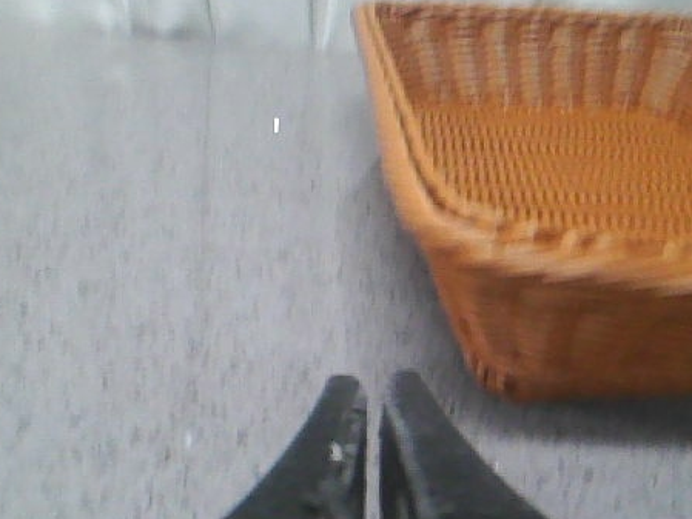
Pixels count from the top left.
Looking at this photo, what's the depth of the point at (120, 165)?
roughly 38.8 centimetres

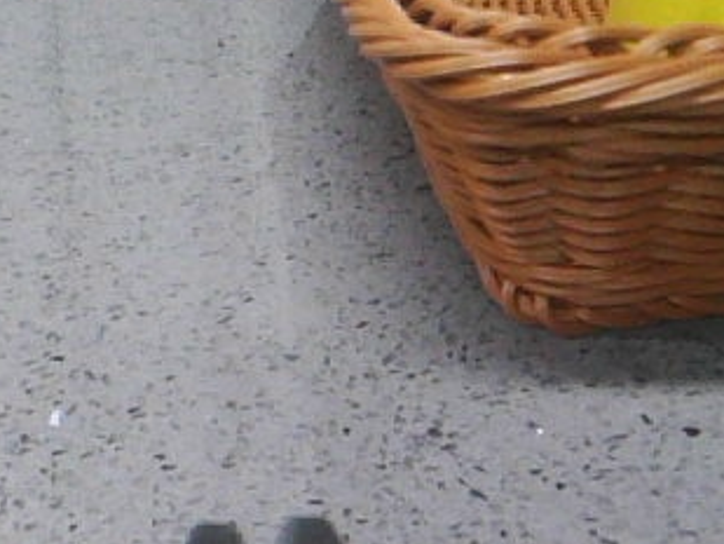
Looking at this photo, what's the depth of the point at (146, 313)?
roughly 23.5 centimetres

